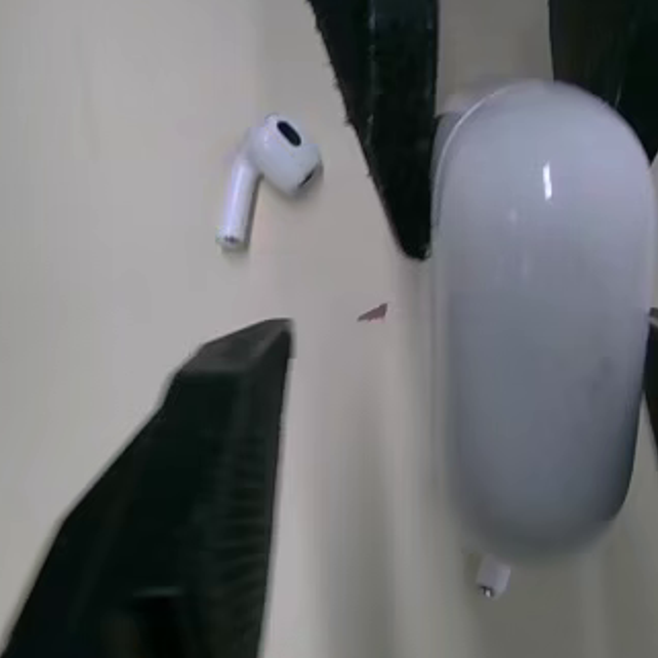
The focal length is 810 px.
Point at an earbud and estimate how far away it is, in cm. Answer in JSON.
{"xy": [275, 154], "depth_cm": 16.8}
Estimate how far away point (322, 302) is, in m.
0.170
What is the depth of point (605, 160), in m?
0.084
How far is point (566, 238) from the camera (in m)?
0.081
